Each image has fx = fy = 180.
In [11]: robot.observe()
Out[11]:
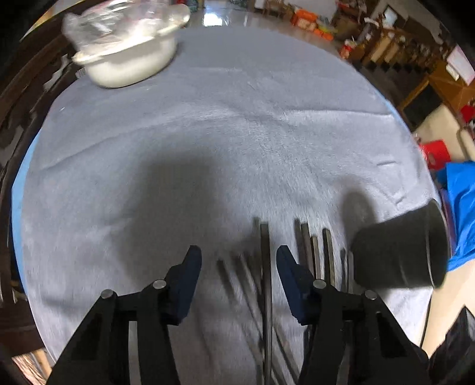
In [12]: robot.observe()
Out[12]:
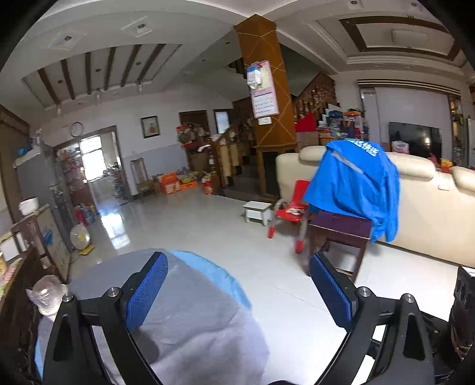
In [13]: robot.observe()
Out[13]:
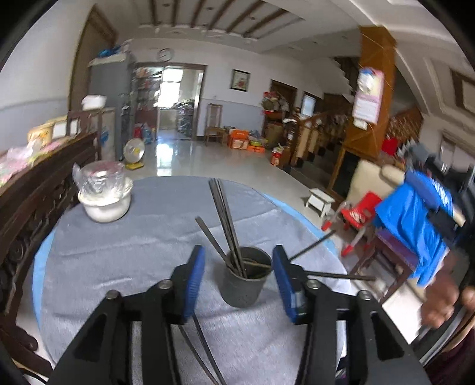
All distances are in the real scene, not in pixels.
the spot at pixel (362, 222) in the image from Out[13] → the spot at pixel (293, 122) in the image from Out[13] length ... 224.7 cm
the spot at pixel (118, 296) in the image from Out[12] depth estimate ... 6.5 cm
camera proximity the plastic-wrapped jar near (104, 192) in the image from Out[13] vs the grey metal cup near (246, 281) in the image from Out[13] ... the grey metal cup
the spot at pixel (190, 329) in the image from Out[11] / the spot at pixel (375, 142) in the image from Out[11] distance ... 39.5 cm
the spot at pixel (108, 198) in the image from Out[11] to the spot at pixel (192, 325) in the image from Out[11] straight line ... 15.0 cm
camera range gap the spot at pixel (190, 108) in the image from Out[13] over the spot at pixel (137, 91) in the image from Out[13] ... 99.7 cm
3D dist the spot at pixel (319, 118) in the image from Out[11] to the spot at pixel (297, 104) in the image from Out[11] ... 3.9 cm
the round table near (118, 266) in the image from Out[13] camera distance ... 32.3 cm
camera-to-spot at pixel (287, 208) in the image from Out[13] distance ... 68.4 cm
